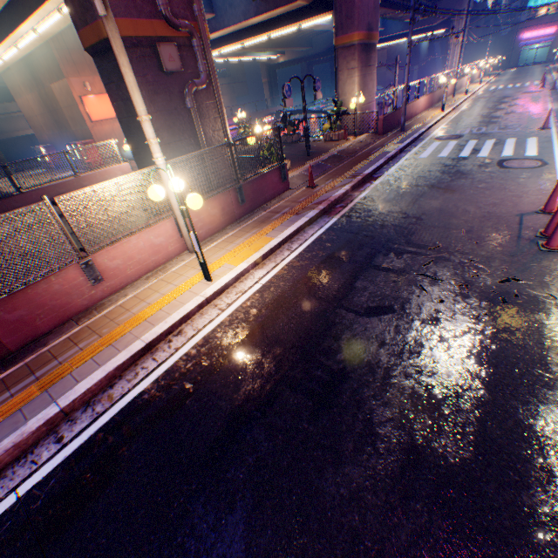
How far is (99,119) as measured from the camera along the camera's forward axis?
20766 millimetres

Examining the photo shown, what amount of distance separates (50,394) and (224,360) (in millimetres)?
2607

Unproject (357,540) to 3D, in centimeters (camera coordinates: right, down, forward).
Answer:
(70, 236, 252)

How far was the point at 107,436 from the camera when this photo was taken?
3.72m

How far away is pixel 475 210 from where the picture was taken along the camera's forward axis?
24.6 ft

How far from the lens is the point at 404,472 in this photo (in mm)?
2887

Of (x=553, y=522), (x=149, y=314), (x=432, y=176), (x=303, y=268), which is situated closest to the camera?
(x=553, y=522)

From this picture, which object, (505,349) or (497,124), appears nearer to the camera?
(505,349)

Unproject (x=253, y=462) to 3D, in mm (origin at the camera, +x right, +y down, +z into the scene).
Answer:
(-294, 2095, 3186)

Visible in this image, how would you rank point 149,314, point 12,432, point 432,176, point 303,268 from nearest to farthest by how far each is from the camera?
point 12,432 → point 149,314 → point 303,268 → point 432,176

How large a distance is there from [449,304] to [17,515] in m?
6.44

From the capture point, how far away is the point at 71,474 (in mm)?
3377

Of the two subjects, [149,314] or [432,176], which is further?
[432,176]

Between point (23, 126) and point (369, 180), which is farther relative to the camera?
point (23, 126)

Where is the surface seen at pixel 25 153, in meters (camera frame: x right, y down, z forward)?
(-34.87, -17.22, 38.41)

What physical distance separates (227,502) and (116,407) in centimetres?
223

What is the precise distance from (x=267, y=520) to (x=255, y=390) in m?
1.48

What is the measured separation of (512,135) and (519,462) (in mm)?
16142

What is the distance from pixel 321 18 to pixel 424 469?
2245 cm

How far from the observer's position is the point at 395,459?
300 cm

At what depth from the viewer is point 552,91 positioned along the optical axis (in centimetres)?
2247

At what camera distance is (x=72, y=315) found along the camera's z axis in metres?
5.68

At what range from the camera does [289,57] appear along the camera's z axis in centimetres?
4712
